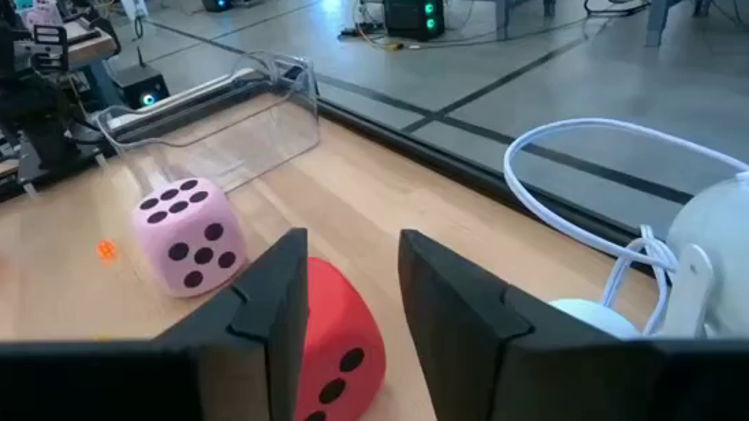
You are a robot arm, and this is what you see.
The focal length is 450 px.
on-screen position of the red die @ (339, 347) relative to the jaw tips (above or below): below
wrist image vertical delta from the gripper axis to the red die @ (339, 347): down: 11.6 centimeters
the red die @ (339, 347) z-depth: 23.8 centimeters
